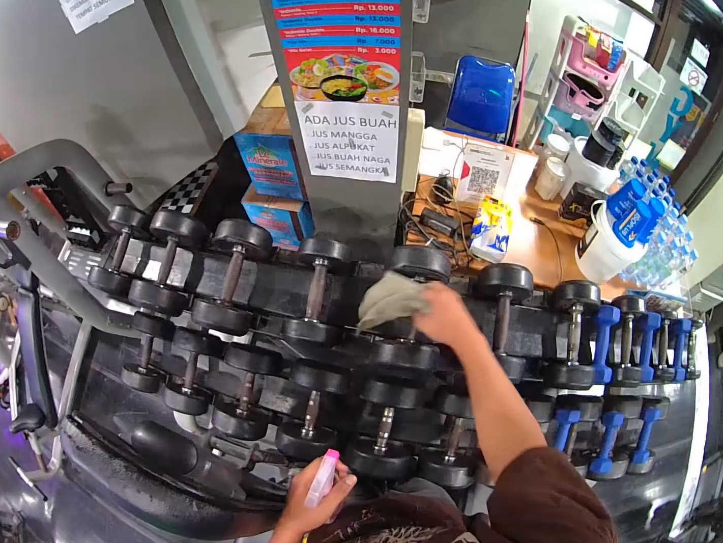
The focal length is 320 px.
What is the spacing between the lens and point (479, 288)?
708 millimetres

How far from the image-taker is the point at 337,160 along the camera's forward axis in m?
0.70

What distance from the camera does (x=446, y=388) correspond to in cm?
86.6

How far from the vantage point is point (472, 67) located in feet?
4.94

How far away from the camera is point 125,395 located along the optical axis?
140.0 centimetres

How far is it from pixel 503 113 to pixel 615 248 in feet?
4.33

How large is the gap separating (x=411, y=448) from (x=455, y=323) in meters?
0.63

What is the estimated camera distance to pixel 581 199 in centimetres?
83.9

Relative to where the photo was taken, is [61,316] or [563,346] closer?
[563,346]

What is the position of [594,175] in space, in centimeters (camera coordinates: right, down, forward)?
(79.9, -31.4, 80.8)

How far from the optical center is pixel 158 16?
1.635 feet

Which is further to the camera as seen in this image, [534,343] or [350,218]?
[350,218]

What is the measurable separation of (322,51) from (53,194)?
6.438 ft

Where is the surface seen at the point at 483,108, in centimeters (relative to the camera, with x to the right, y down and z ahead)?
(75.5, -96.4, 160.4)

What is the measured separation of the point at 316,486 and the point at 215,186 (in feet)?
6.14

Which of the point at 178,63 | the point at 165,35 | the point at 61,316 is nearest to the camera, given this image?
the point at 165,35

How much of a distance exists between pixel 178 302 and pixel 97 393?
152.7 centimetres

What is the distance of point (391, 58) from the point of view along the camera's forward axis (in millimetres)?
445

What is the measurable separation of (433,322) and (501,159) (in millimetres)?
578

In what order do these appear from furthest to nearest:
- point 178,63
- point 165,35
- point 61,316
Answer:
point 61,316, point 178,63, point 165,35

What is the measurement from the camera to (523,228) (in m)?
0.91

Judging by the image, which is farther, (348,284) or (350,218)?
(350,218)

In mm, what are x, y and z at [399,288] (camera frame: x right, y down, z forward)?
(70, 30, 577)
